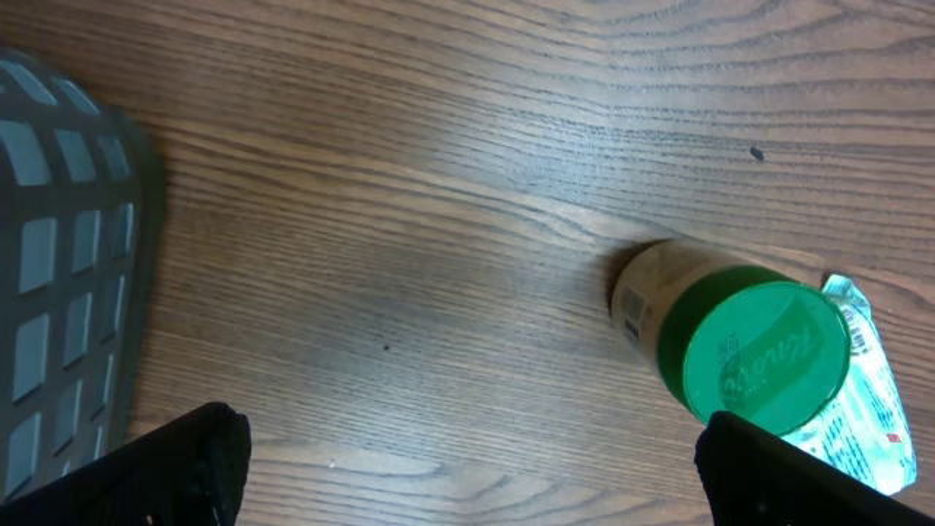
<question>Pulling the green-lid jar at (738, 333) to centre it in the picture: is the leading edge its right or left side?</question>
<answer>left</answer>
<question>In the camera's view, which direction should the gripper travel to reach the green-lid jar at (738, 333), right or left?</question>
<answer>right</answer>
